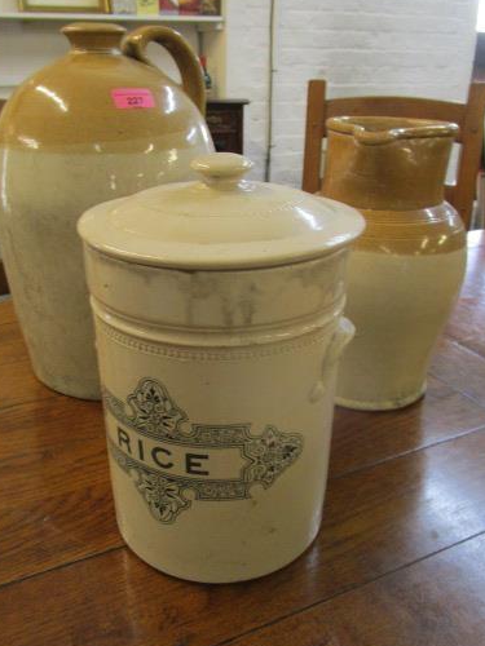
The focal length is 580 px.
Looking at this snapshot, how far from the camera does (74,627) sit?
1.17 ft

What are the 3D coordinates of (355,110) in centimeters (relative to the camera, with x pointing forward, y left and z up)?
(125, -24, 46)

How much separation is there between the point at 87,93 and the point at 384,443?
419 millimetres

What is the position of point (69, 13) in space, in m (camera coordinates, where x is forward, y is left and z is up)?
(2.24, 0.67, 1.20)

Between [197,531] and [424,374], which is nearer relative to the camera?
[197,531]

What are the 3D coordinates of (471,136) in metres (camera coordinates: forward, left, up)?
(1.13, -0.44, 0.36)

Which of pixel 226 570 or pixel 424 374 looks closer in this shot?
pixel 226 570

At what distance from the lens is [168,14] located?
7.74 feet

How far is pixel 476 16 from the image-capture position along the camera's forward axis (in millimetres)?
3010

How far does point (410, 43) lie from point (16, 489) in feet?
9.99

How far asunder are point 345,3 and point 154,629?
2.92 metres

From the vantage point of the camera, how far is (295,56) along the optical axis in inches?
105

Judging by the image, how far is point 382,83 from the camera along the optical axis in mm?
2919

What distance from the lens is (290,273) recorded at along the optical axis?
312mm

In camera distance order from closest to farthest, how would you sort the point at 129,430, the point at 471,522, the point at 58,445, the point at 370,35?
the point at 129,430, the point at 471,522, the point at 58,445, the point at 370,35

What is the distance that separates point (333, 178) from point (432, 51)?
9.41ft

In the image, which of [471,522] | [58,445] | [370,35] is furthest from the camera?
[370,35]

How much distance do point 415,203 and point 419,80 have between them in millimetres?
2834

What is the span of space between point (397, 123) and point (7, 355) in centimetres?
50

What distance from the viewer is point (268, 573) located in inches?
15.7

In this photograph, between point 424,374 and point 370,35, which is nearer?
point 424,374

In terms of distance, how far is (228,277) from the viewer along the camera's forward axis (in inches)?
11.8

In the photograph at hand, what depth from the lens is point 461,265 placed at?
54 centimetres
